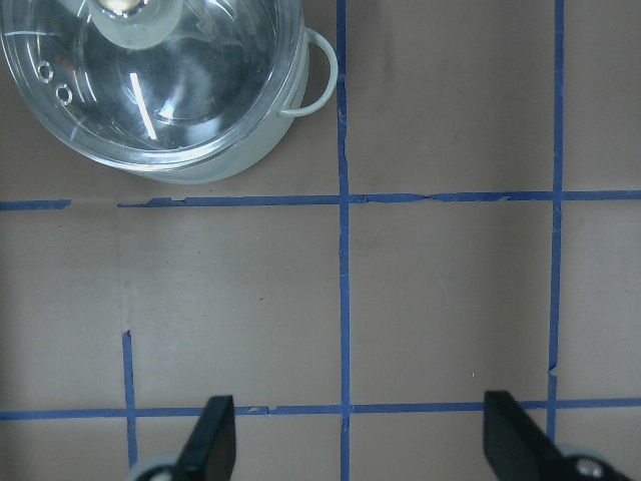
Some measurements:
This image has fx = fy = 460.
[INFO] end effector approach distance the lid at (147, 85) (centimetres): 28
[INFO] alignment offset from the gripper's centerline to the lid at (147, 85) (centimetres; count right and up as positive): (-17, 17)
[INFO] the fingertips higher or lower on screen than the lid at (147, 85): lower
